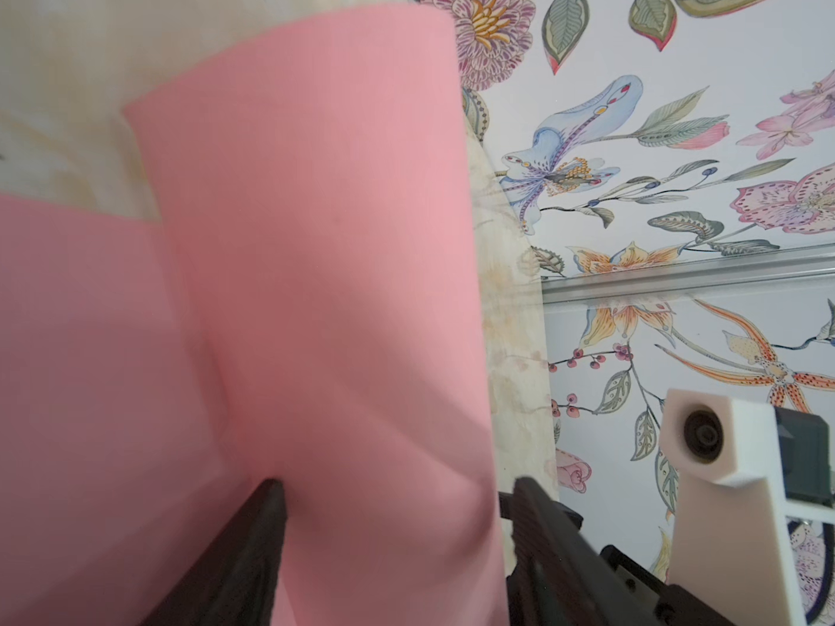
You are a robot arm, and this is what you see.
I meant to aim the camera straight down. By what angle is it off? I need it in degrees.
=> 65
